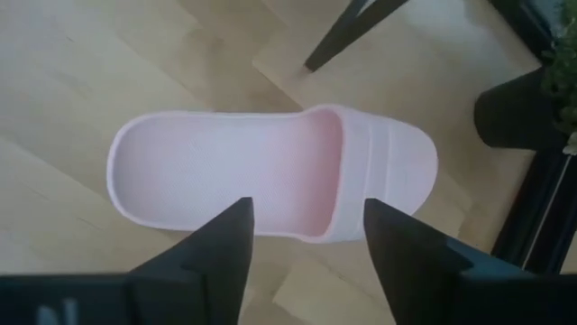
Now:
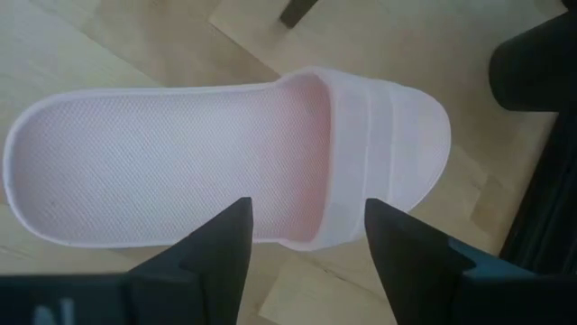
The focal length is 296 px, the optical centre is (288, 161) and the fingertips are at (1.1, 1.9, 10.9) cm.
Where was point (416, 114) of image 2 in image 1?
[409, 144]
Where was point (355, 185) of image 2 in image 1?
[358, 194]
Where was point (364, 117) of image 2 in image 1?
[368, 143]
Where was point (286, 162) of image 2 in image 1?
[305, 174]
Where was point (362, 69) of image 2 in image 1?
[368, 106]
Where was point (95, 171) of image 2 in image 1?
[169, 171]
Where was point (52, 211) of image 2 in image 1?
[139, 199]
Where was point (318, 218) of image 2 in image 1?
[329, 218]
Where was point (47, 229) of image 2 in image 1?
[135, 213]
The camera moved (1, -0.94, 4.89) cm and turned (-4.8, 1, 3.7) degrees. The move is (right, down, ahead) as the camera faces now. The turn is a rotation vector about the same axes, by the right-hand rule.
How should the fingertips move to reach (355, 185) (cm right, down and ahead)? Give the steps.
In image 1: (358, 194)
Lens distortion: small
Corrected for the turn = (358, 194) rotated by (4.8, -1, -3.7) degrees = (353, 165)
Shift in y = 165 - 185 = -20 px
Pixels from centre = 165 - 161 = 4 px
Depth = (focal length * move down - pixels from centre * move ahead) / shift = (296 * (-0.94) - 4 * 4.89) / (-20) = (-278.24 - 19.56) / (-20) = -297.8 / (-20) = 14.9 cm
Right of the camera = (x - centre x) * depth / focal length = (355 - 288) * 14.9 / 296 = 3.4 cm
Down from the camera = (y - centre y) * depth / focal length = (185 - 161) * 14.9 / 296 = 1.2 cm
Offset = (right, down, depth) - fingertips = (3.4, 1.2, 14.9) - (1.1, 1.9, 10.9) = (2.3, -0.7, 4.0) cm
Would closing now pinch that exact spot? no
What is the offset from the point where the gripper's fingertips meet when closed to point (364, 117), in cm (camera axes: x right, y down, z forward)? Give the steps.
In image 1: (368, 143)
Lens distortion: small
Corrected for the turn = (368, 143) rotated by (4.8, -1, -3.7) degrees = (361, 113)
Shift in y = 113 - 117 = -4 px, too small to triangulate
Depth ~ 15.4 cm
Right of the camera = (x - centre x) * depth / focal length = (364 - 288) * 15.4 / 296 = 4.0 cm
Down from the camera = (y - centre y) * depth / focal length = (117 - 161) * 15.4 / 296 = -2.3 cm
Offset = (right, down, depth) - fingertips = (4.0, -2.3, 15.4) - (1.1, 1.9, 10.9) = (2.9, -4.2, 4.5) cm
Would closing now pinch that exact spot? no
